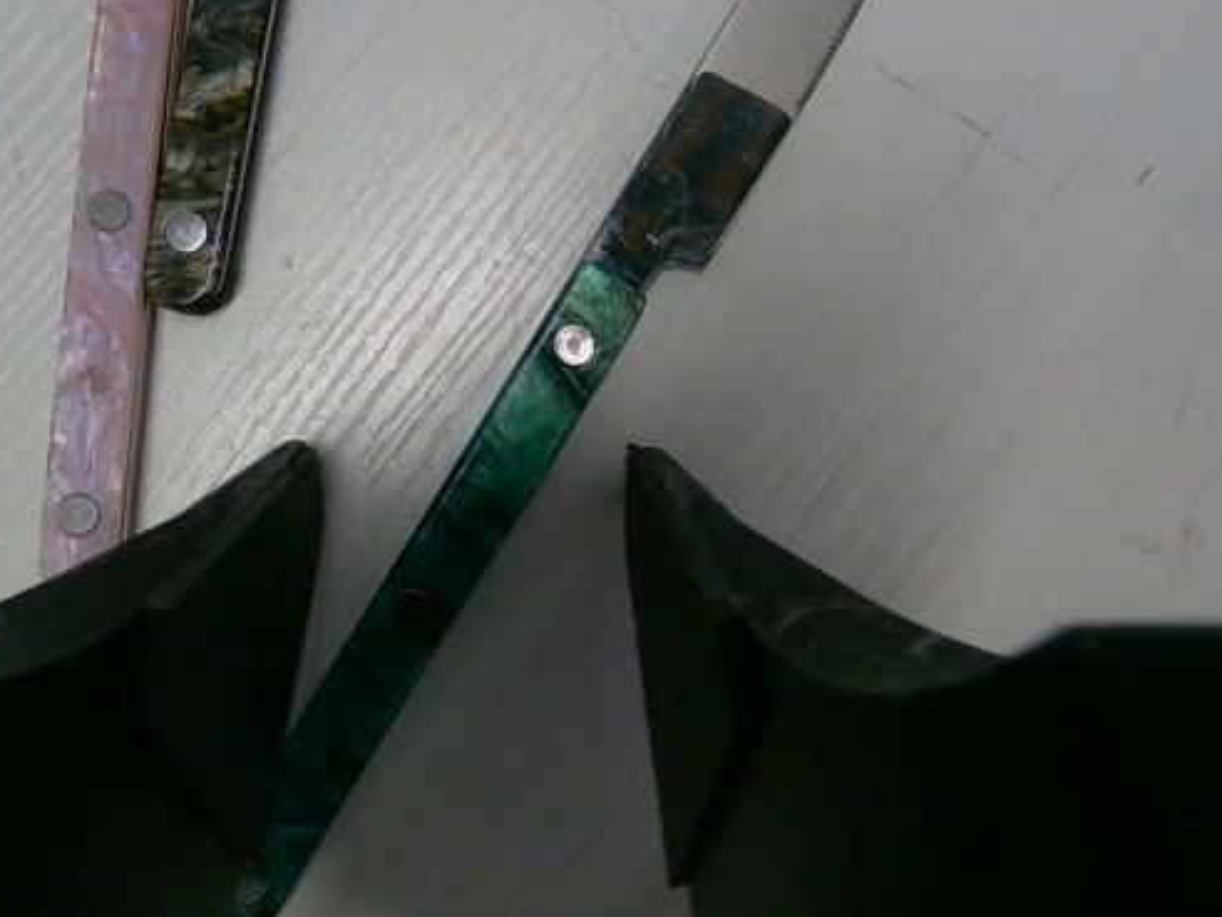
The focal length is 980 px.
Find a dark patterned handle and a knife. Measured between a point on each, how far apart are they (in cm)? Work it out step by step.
Dark patterned handle: pixel (232, 28), depth ≈ 15.0 cm
Knife: pixel (684, 177), depth ≈ 15.2 cm
Difference in the image plane ≈ 7.3 cm
Depth difference = 15.2 - 15.0 = 0.2 cm
Distance = sqrt(difference in the image plane^2 + depth difference^2) = sqrt(7.3^2 + 0.2^2) = 7.3 cm
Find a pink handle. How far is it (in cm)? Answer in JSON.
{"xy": [103, 227], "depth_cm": 14.9}
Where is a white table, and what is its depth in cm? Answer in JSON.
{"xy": [1044, 326], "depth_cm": 15.2}
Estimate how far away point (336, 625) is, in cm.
14.9
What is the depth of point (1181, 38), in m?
0.154
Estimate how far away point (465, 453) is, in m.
0.147
